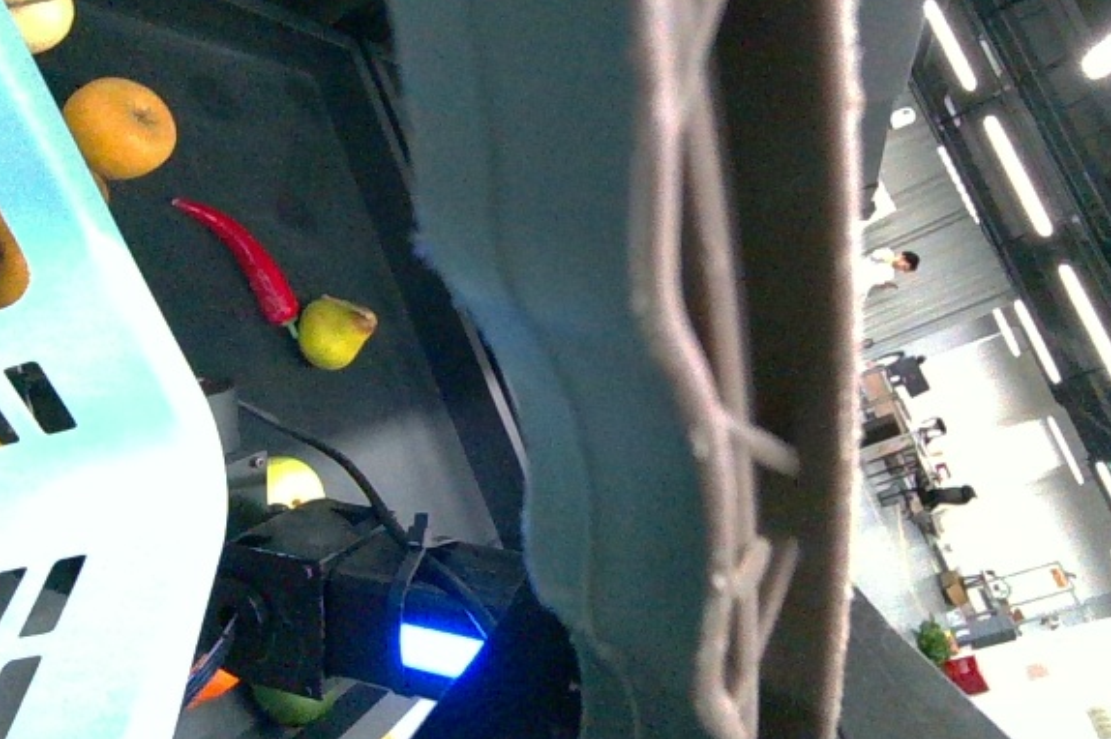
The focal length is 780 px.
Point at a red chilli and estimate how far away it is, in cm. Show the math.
Location: (250, 260)
Edge pixels: (198, 201), (295, 320)
Size in pixels = √((295 - 198)² + (320 - 201)²) = 154 px
Real size ≈ 13.3 cm
Distance from the camera = focal length × real size / size in pixels = 780 × 13.3 / 154 = 67.4 cm
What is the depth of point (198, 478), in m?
0.205
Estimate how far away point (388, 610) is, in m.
0.321
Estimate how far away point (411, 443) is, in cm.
81.9
